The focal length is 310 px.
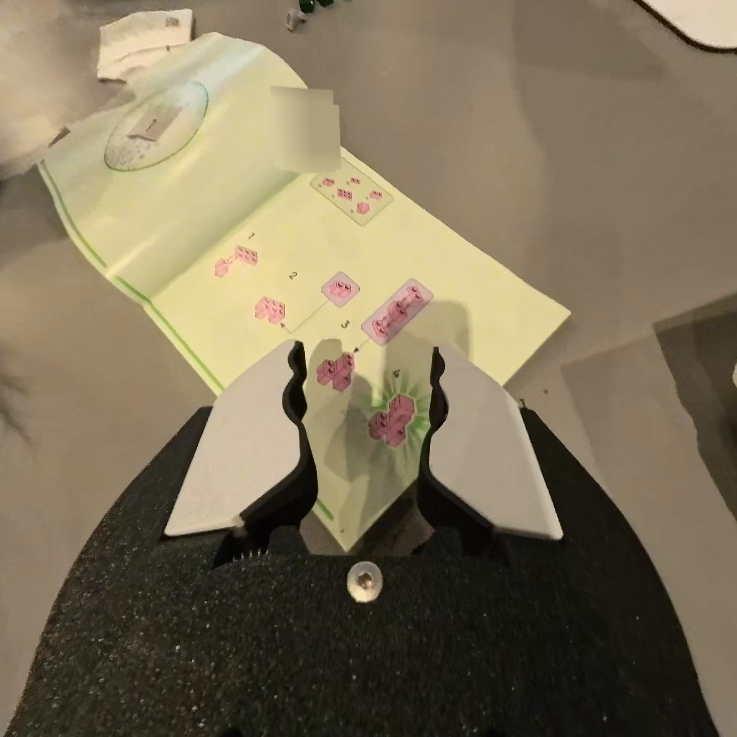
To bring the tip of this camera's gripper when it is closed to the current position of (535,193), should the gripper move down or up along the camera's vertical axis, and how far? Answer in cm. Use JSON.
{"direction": "up", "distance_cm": 10.5}

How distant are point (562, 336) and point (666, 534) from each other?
0.106 m

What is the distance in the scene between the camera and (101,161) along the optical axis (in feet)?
0.701

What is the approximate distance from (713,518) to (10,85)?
1.979 ft

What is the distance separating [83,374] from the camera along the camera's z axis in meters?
0.198

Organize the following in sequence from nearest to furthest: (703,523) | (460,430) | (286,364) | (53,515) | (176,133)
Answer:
(460,430) → (286,364) → (703,523) → (53,515) → (176,133)

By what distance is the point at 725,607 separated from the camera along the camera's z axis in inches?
5.44

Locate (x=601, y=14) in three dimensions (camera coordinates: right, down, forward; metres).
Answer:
(0.179, -0.272, 0.237)

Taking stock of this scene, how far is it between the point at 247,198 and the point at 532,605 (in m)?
0.248

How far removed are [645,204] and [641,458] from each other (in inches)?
6.14

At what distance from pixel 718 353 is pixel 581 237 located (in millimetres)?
96

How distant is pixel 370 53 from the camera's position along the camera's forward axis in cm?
24.9

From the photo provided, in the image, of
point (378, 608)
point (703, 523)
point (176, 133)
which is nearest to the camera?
point (378, 608)

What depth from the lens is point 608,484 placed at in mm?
155

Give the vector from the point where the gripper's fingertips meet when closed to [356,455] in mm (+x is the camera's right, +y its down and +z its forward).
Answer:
(-7, 57, 26)

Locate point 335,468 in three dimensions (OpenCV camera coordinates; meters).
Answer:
(-0.018, 0.055, 0.169)

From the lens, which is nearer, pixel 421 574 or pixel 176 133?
pixel 421 574

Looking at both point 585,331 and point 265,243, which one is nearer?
point 585,331

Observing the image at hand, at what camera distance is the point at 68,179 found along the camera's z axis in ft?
0.716

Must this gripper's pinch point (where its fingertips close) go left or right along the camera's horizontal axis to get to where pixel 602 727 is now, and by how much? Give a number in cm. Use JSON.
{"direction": "right", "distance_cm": 2.8}

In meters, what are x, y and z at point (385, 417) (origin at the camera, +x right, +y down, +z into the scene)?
(0.009, 0.027, 0.174)

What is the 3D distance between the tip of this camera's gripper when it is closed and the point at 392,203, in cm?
12.3

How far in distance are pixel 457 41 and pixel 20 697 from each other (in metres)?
0.496

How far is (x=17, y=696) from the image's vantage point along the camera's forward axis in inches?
6.08

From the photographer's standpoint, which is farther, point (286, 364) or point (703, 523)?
point (703, 523)

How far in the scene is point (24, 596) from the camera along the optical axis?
0.166 m

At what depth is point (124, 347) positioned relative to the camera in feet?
0.657
